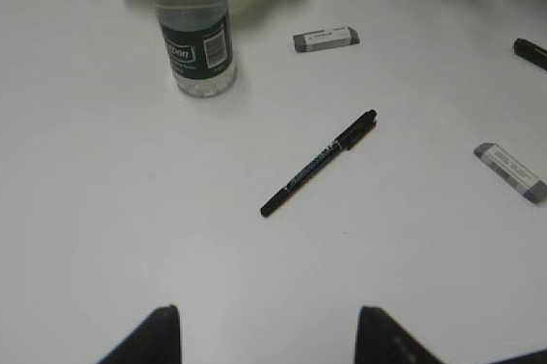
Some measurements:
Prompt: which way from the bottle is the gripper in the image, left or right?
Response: right

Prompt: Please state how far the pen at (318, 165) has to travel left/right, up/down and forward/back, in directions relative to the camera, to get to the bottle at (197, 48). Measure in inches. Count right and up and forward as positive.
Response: [-4, 4, 0]

